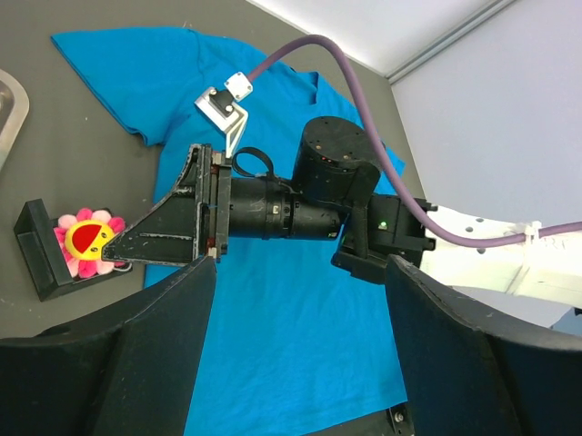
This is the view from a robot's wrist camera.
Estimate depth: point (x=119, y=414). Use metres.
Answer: Point (x=119, y=414) sits about 0.074 m away.
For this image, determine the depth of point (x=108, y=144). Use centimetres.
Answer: It's roughly 38.8 cm from the lens.
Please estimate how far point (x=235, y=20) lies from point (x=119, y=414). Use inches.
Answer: 26.3 in
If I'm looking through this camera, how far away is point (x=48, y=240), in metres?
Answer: About 0.257 m.
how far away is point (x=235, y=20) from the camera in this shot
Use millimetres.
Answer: I'd estimate 614 mm.
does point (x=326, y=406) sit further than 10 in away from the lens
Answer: Yes
